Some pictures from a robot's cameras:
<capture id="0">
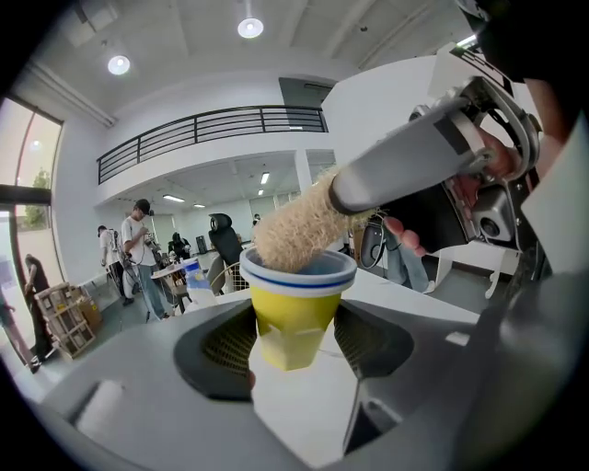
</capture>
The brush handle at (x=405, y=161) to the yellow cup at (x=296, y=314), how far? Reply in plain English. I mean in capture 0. Somewhere around 8.9 centimeters.
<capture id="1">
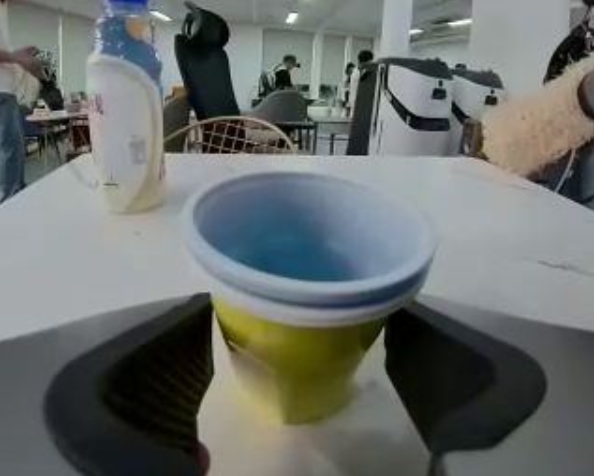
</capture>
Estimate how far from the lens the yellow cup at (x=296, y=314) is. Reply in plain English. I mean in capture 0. Roughly 6.4 centimeters.
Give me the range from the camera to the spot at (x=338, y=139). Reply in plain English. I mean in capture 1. Roughly 292.1 centimeters.
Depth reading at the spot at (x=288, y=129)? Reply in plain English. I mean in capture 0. Estimated at 290.3 centimeters.
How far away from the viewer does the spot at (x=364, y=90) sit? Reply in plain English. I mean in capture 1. Around 196.1 centimeters.
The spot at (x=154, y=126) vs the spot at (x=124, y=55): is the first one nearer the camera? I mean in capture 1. No
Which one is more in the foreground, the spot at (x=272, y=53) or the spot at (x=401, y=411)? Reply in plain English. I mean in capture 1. Should be the spot at (x=401, y=411).
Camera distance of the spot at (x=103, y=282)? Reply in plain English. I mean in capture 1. Somewhere near 16.0 centimeters.
